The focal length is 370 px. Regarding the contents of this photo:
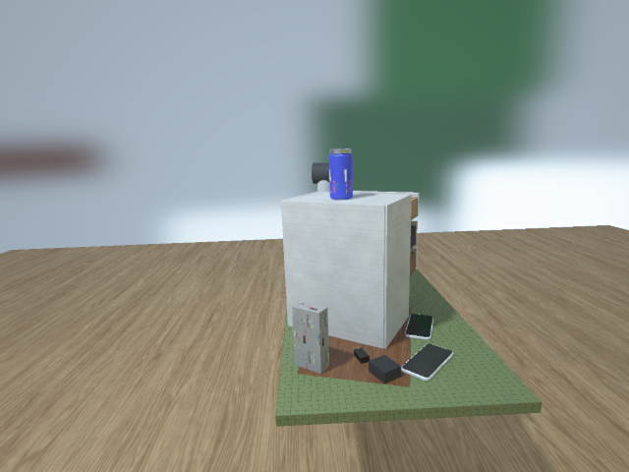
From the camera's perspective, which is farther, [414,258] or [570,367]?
[570,367]

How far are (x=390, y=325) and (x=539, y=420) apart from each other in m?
1.32

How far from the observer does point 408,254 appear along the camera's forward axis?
1.15 metres

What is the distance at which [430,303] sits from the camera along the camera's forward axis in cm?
130.6

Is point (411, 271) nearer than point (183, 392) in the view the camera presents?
Yes

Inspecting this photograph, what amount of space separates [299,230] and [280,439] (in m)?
1.18

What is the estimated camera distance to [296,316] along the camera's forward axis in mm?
926

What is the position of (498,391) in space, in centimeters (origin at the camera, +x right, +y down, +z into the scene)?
(41.0, 34.7, 83.4)

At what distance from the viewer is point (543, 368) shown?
221.4 cm

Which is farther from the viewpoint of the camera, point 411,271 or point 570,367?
point 570,367

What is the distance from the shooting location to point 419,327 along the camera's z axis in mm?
1118

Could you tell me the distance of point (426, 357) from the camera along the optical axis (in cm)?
96.3

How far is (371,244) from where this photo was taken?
0.98 m

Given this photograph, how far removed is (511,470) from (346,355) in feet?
3.63

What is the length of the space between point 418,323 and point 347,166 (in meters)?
0.52

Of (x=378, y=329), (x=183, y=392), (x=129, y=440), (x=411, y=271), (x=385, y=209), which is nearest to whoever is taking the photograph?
(x=385, y=209)

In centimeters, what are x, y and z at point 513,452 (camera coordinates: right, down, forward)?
(86.3, 94.0, 162.4)

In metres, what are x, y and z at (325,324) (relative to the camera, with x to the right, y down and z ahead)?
(0.028, 0.218, 0.916)

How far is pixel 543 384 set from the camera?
2.06m

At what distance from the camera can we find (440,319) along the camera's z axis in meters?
1.19

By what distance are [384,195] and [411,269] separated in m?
0.30

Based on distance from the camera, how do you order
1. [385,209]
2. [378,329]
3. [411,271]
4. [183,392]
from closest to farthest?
[385,209] → [378,329] → [411,271] → [183,392]

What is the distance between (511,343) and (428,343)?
5.981 ft
